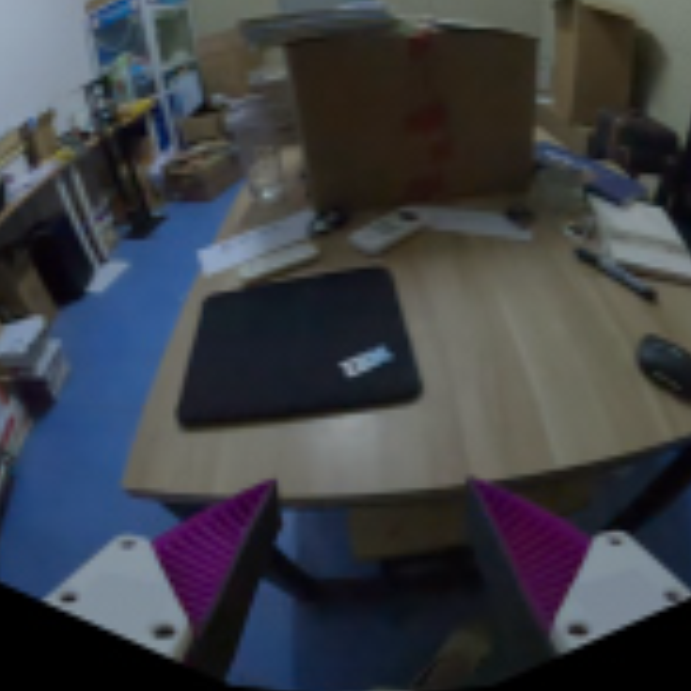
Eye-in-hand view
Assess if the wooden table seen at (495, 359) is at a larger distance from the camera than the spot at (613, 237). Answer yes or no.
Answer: No.
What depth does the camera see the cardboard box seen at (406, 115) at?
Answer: 56 cm.
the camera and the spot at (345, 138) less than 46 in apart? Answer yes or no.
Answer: Yes.
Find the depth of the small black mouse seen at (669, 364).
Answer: 34 cm.
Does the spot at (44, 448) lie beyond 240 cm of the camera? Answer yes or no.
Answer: No.
